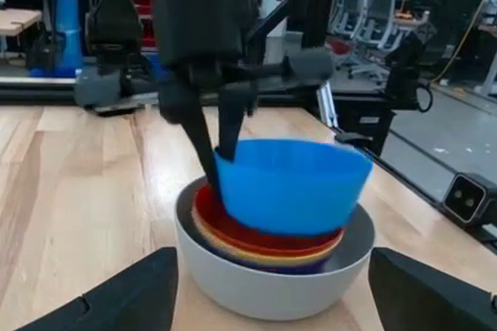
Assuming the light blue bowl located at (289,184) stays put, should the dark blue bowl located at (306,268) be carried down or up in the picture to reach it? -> Up.
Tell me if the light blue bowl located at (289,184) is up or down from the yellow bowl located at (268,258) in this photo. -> Up.
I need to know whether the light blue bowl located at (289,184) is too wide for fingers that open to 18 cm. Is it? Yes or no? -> No.
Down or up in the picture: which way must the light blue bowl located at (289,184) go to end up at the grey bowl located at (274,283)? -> Down.
